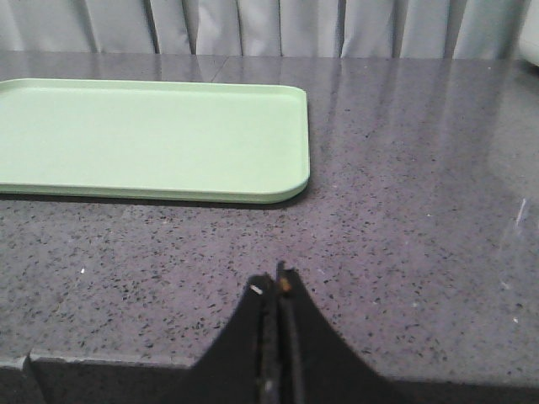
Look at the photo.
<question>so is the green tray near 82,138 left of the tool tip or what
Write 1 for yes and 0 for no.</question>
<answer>1</answer>
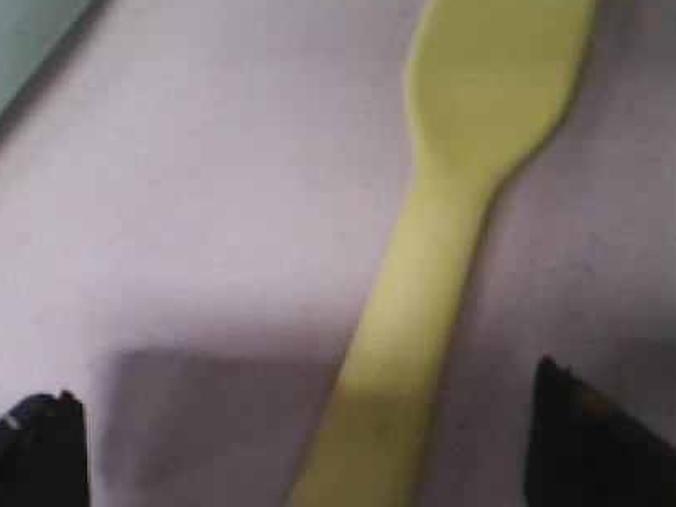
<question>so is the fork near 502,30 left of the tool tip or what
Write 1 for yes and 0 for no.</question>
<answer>0</answer>
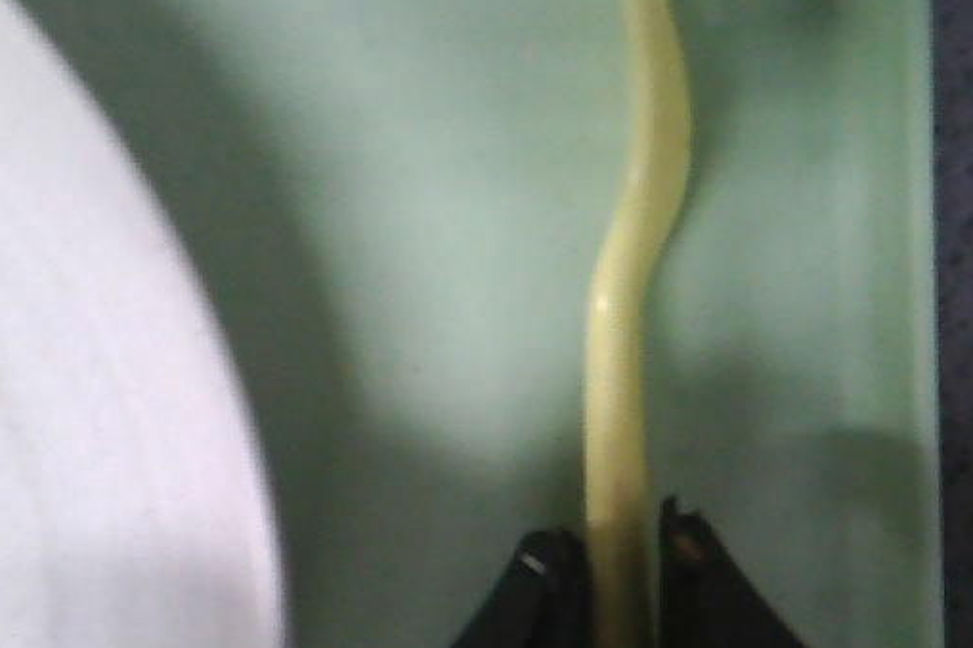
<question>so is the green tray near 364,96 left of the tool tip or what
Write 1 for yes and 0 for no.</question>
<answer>1</answer>
